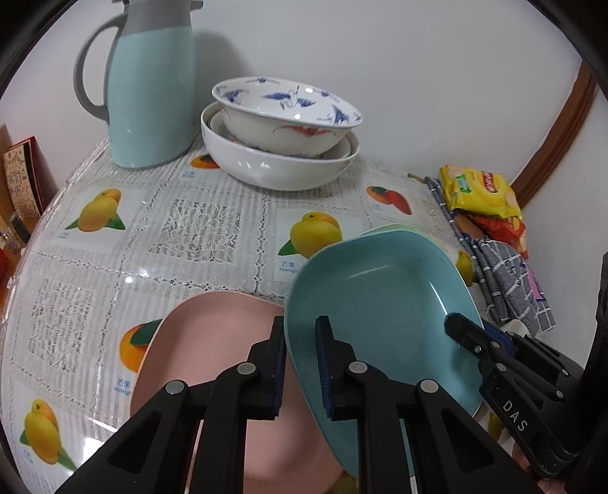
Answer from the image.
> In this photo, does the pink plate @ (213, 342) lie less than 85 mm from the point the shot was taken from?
No
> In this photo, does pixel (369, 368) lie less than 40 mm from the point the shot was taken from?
No
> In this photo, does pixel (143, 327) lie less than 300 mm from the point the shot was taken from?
Yes
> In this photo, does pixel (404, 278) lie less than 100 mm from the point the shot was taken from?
No
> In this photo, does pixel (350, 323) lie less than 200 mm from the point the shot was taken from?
Yes
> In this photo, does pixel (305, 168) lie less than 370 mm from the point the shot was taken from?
Yes
